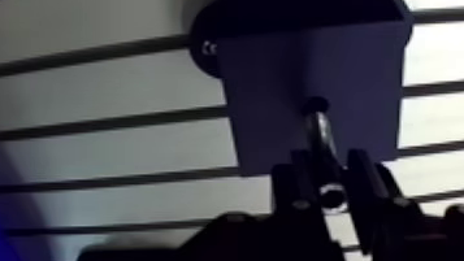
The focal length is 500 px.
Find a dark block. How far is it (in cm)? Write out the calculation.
Pixel: (315, 21)
Edge pixels: (221, 76), (402, 55)
Span in pixels = √((402 - 221)² + (76 - 55)²) = 182 px
Real span ≈ 7.3 cm
Distance from the camera = focal length · real span / span in pixels = 500 · 7.3 / 182 = 20.1 cm
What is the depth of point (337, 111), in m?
0.208
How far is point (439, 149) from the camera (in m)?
0.319
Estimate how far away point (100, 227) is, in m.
0.373
